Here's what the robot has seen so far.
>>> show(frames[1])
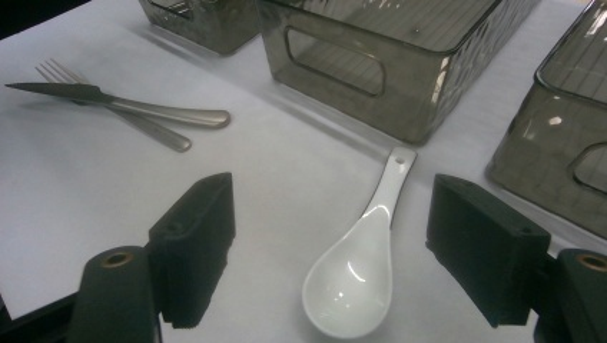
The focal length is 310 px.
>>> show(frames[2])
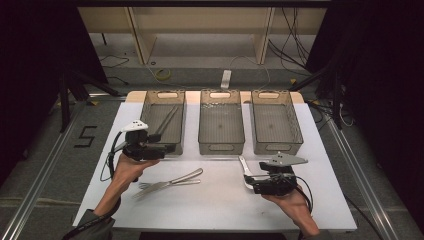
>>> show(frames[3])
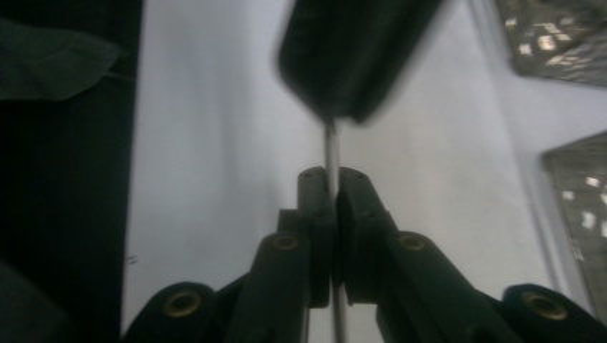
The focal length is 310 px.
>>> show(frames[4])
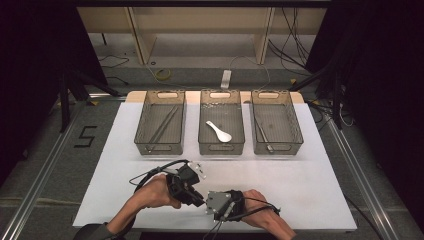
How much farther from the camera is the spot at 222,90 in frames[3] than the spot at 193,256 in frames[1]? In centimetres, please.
7.5 cm
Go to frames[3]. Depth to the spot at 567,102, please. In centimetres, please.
24.2 cm
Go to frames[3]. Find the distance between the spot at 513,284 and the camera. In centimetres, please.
17.0 cm
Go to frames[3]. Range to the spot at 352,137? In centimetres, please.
16.0 cm
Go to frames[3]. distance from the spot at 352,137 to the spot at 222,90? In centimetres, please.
6.8 cm
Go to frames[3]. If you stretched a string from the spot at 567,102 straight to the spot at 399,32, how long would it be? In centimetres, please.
25.0 cm
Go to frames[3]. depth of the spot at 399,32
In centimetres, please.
7.4 cm
